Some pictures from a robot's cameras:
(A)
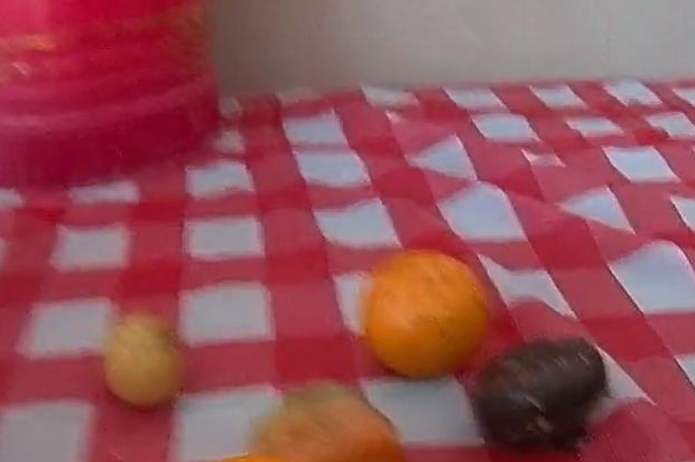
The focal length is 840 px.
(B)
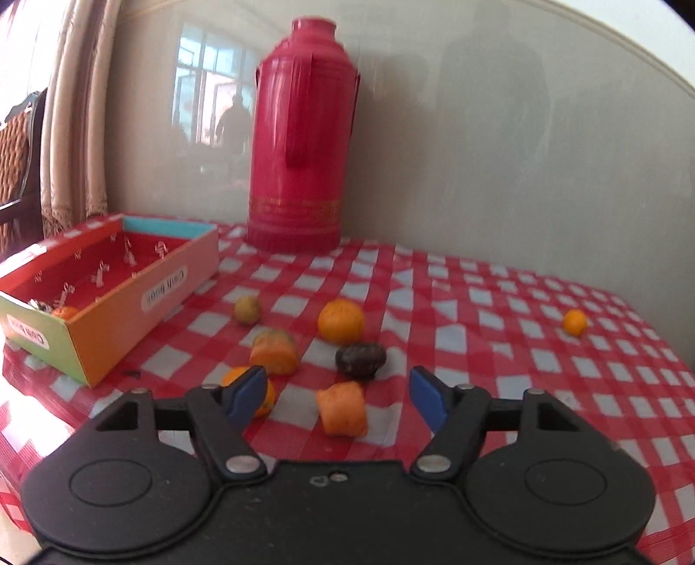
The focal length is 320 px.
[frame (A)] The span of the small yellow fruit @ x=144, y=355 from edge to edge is 2.3 centimetres.
